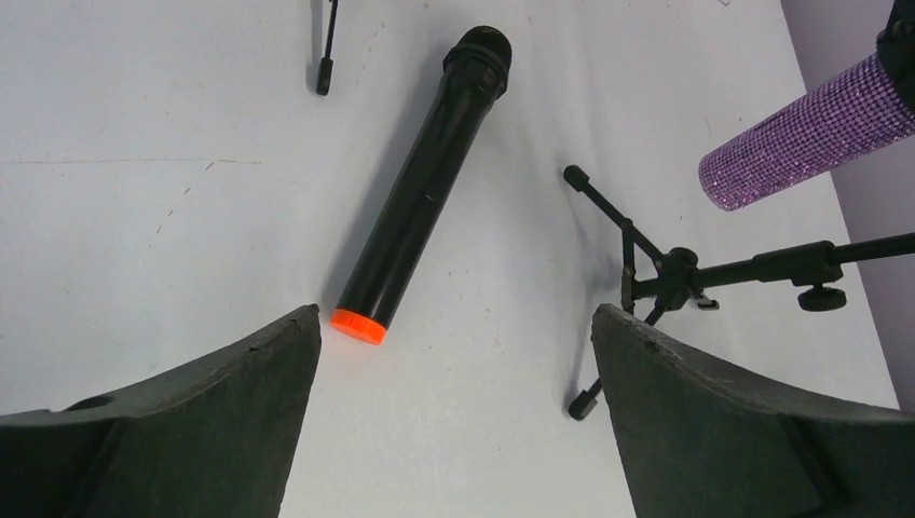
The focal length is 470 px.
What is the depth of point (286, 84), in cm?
30.2
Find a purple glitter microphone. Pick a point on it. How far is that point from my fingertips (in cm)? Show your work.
Where the fingertips would meet: pixel (455, 319), depth ≈ 14.9 cm
Purple glitter microphone: pixel (849, 118), depth ≈ 19.7 cm
Ahead = object depth - fingertip depth = 19.7 - 14.9 = 4.8 cm
Right of the fingertips ≈ 16.8 cm
Down from the fingertips ≈ -8.0 cm
Distance = √(ahead² + right² + down²) = √(4.8² + 16.8² + (-8.0)²) = 19.2 cm
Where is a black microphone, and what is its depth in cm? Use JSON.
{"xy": [478, 59], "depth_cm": 32.4}
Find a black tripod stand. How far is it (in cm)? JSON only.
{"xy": [805, 264], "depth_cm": 25.8}
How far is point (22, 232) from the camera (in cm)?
22.3
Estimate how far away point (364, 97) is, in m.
0.33
